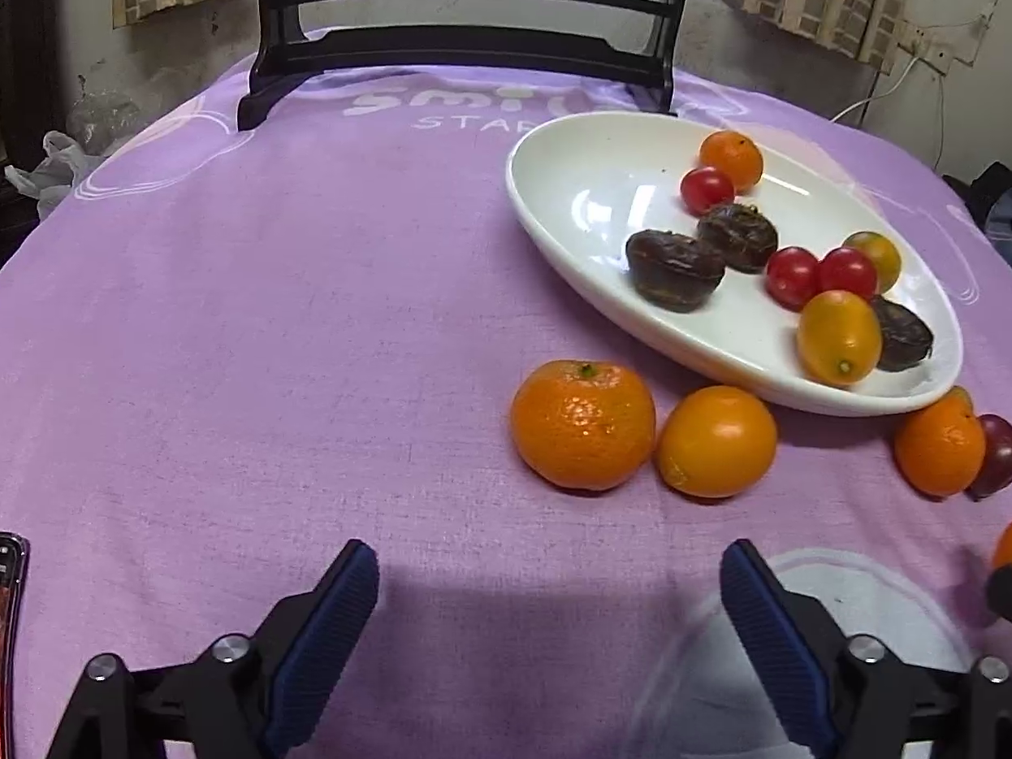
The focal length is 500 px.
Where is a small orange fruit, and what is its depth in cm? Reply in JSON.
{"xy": [579, 418], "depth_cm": 13.7}
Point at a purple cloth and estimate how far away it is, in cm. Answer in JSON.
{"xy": [263, 349], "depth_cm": 16.9}
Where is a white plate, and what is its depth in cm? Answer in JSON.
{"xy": [588, 179], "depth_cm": 25.9}
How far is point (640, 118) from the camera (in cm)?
28.8
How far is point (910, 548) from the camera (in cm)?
15.6
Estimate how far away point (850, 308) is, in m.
0.166
